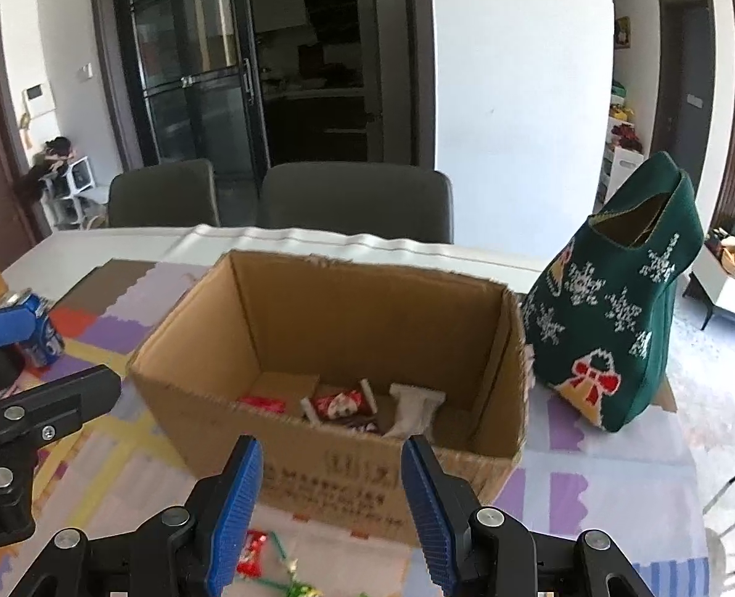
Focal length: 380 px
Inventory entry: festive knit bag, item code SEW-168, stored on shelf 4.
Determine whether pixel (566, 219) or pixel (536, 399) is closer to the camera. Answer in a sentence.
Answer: Pretty sure it's pixel (536, 399).
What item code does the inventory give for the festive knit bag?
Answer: The item code for the festive knit bag is SEW-168.
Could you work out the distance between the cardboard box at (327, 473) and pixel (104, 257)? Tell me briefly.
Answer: About 75.7 centimeters.
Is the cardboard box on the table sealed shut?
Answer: No, its top is open.
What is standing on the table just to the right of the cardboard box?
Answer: A dark green bag with white snowflakes on it is standing to the right of the box.
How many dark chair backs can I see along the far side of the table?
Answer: There are two dark chair backs along the far side of the table.
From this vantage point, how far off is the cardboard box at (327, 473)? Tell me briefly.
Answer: 19.2 centimeters.
